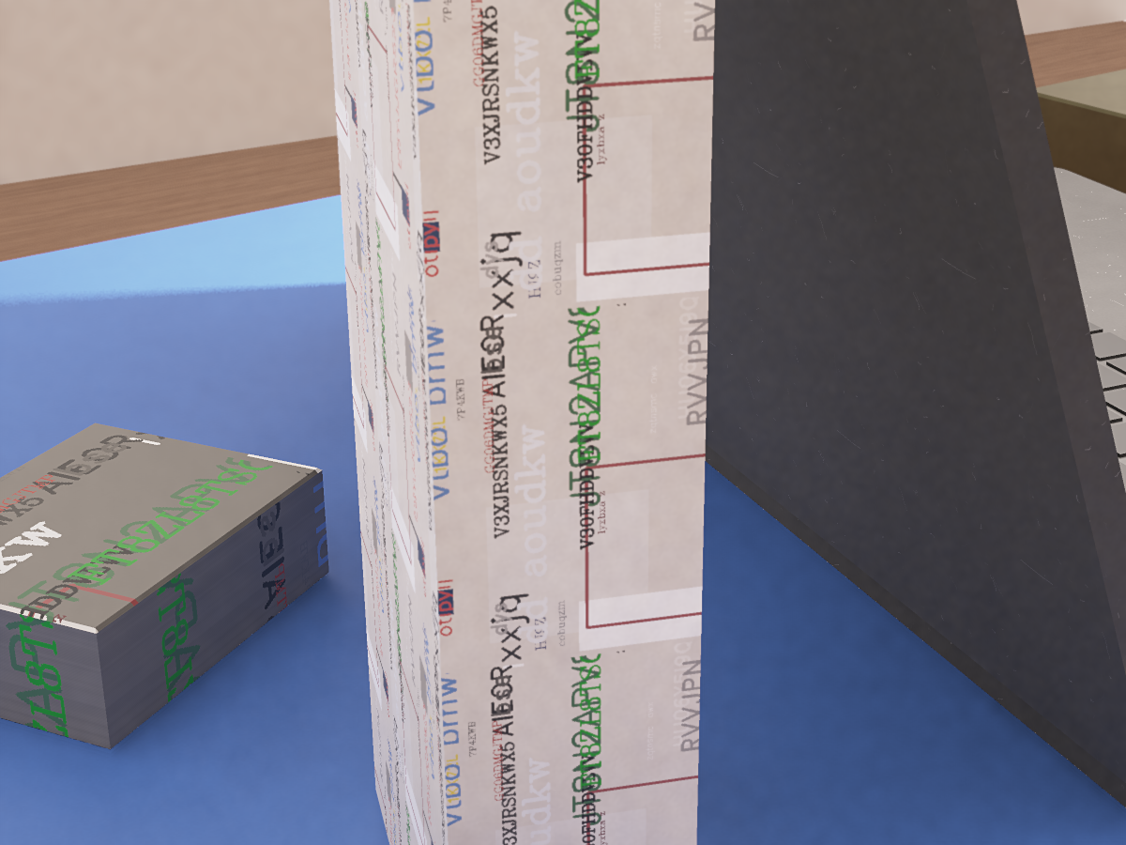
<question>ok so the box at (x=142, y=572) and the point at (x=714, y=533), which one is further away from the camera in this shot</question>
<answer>The point at (x=714, y=533), I'd say.</answer>
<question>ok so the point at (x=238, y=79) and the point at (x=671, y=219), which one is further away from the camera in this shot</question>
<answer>The point at (x=238, y=79), I'd say.</answer>
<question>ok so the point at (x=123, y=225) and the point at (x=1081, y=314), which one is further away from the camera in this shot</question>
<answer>The point at (x=123, y=225), I'd say.</answer>
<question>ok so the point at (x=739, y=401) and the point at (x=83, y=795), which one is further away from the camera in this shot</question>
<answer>The point at (x=739, y=401), I'd say.</answer>
